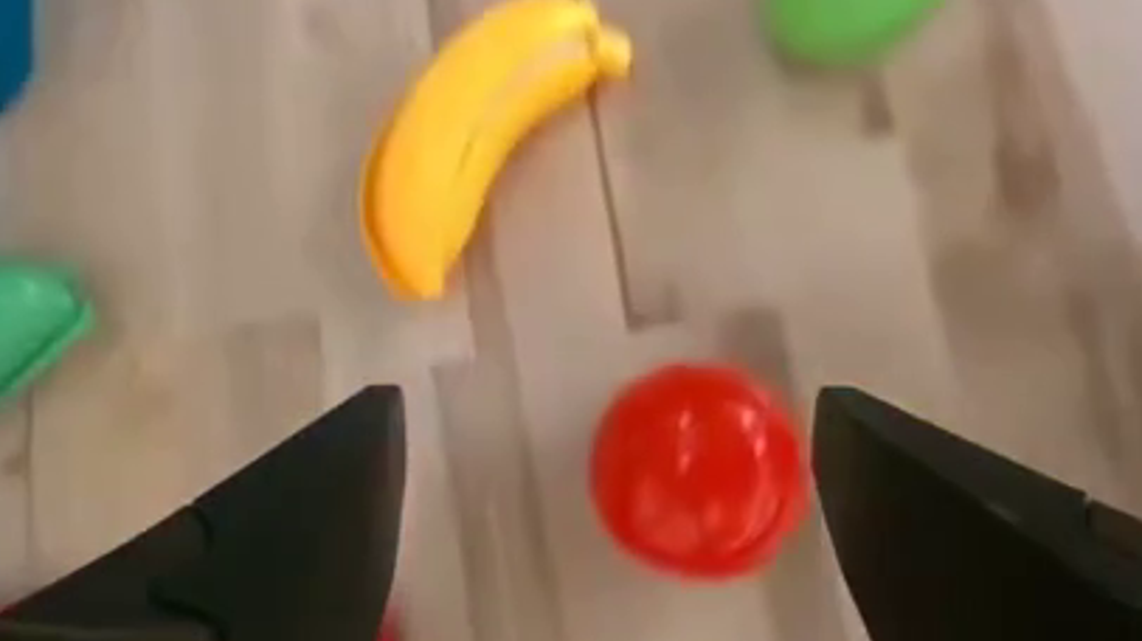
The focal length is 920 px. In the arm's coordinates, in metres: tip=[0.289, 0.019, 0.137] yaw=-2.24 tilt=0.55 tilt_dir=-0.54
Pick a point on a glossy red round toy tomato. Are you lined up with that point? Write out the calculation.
Glossy red round toy tomato: pixel (698, 487)
Spot straight below the gripper: (627, 436)
Gap right in the image: about 0.018 m
Gap up in the image: about -0.013 m
Image right, in the arm's axes = (cos(yaw), sin(yaw)) = (cos(-2.24), sin(-2.24)) = (-0.620, -0.784)
Image up, in the arm's axes = (-sin(yaw), cos(yaw)) = (0.784, -0.620)
Move = gap right * image right + gap up * image up = 0.018 * (-0.620, -0.784) + (-0.013) * (0.784, -0.620) = (-0.021, -0.006) m
Goal = tip + move = (0.289, 0.019) + (-0.021, -0.006) = (0.268, 0.013) m
Distance to move = sqrt((-0.021)^2 + (-0.006)^2) = 0.022 m
Lined up (within 0.02 m)? 0.022 >= 0.02, so no
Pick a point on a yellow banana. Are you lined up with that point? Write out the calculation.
Yellow banana: pixel (535, 49)
Spot straight below the gripper: (627, 436)
Gap right in the image: about -0.023 m
Gap up in the image: about 0.102 m
Image right, in the arm's axes = (cos(yaw), sin(yaw)) = (cos(-2.24), sin(-2.24)) = (-0.620, -0.784)
Image up, in the arm's axes = (-sin(yaw), cos(yaw)) = (0.784, -0.620)
Move = gap right * image right + gap up * image up = -0.023 * (-0.620, -0.784) + 0.102 * (0.784, -0.620) = (0.094, -0.045) m
Goal = tip + move = (0.289, 0.019) + (0.094, -0.045) = (0.383, -0.026) m
Distance to move = sqrt(0.094^2 + (-0.045)^2) = 0.104 m
Lined up (within 0.02 m)? 0.104 >= 0.02, so no
